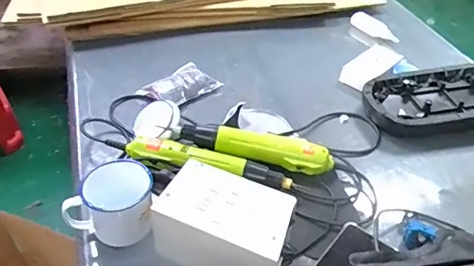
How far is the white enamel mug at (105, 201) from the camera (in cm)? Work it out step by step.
Edge pixels: (62, 203), (151, 203)
Actual size parallel to the image plane ~ 12.0 cm
Size in pixels = 151 - 62 = 89 px
Focal length ~ 450 px
Depth = focal length * actual size / size in pixels = 450 * 12.0 / 89 = 60.7 cm
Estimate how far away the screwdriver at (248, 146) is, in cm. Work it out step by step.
Edge pixels: (181, 126), (334, 165)
Actual size parallel to the image plane ~ 23.9 cm
Size in pixels = sqrt((334 - 181)**2 + (165 - 126)**2) = 158 px
Depth = focal length * actual size / size in pixels = 450 * 23.9 / 158 = 68.1 cm
